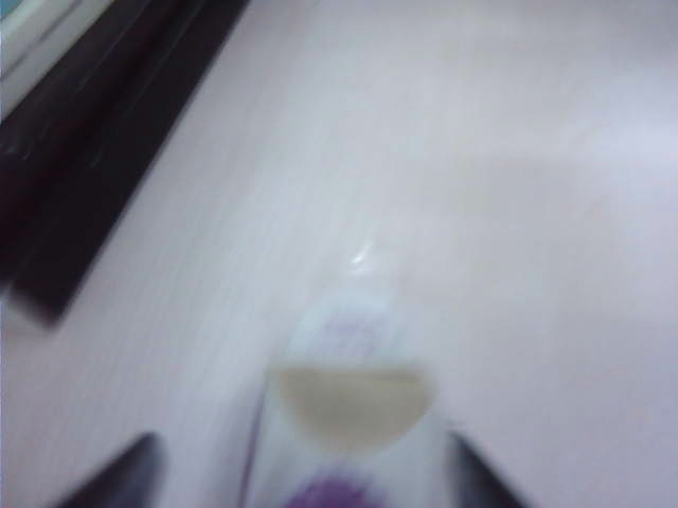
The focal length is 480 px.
Operator: So how far away from us is the surface at column 277, row 35 in this picture?
Options: 12 in | 5 in | 18 in | 8 in
Robot: 12 in
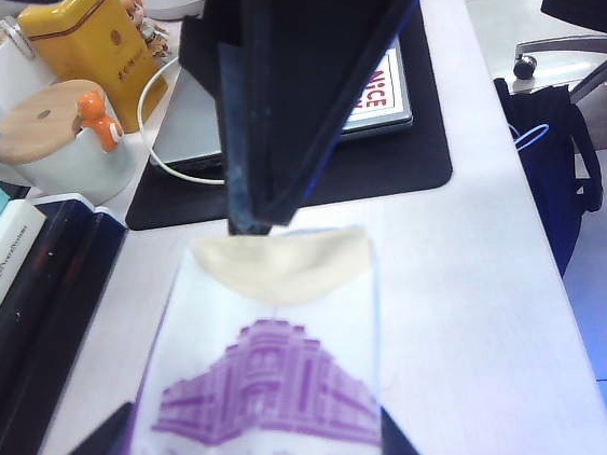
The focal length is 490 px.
Operator: So how far away from us is the surface at column 533, row 30 in this picture?
Options: 97 in | 69 in
Robot: 69 in
